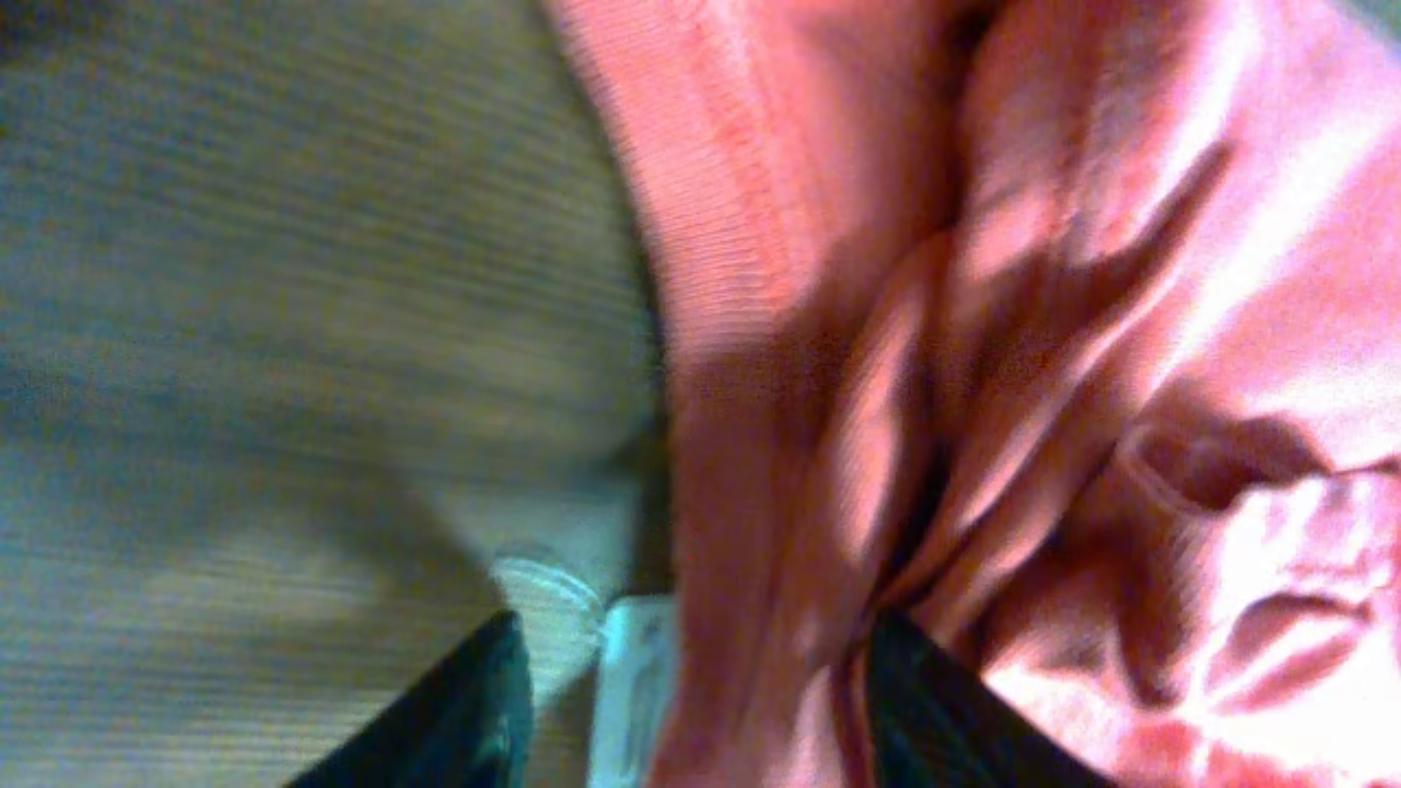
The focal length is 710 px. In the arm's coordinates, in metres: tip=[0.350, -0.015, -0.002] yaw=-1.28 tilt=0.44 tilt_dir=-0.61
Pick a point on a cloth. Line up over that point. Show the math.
Cloth: pixel (1023, 222)
Spot straight below the gripper: (673, 612)
Gap right in the image ≈ 0.050 m
Gap up in the image ≈ 0.056 m
Image right, in the arm's axes = (cos(yaw), sin(yaw)) = (cos(-1.28), sin(-1.28)) = (0.287, -0.958)
Image up, in the arm's axes = (-sin(yaw), cos(yaw)) = (0.958, 0.287)
Move = gap right · image right + gap up · image up = 0.050 · (0.287, -0.958) + 0.056 · (0.958, 0.287) = (0.068, -0.032) m
Target = tip + move = (0.350, -0.015) + (0.068, -0.032) = (0.418, -0.047) m
Distance to move = √(0.068² + (-0.032)²) = 0.075 m
Already lined up (within 0.02 m)? 0.075 ≥ 0.02, so no
